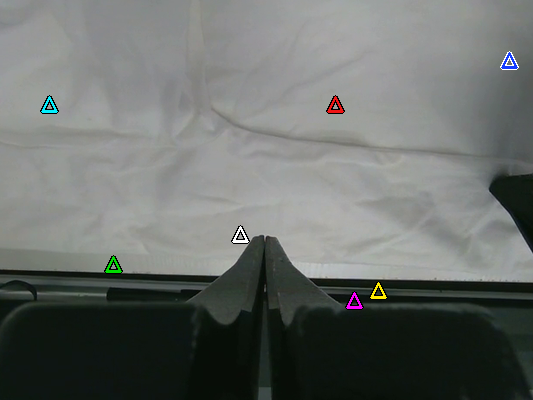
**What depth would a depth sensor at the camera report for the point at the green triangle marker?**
28.4 centimetres

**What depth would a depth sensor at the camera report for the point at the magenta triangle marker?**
30.9 centimetres

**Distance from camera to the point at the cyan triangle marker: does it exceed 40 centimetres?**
No

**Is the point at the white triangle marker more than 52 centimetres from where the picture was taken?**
No

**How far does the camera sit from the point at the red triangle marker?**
22.6 centimetres

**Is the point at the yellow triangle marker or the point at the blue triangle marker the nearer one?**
The point at the blue triangle marker

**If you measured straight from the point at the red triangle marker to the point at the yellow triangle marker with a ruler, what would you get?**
17.7 centimetres

